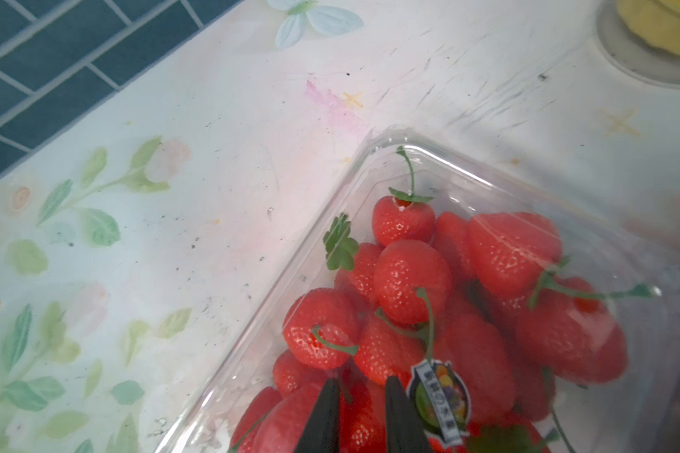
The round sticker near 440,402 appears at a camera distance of 4in.
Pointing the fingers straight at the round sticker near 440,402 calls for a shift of 1in to the right and 0in down.
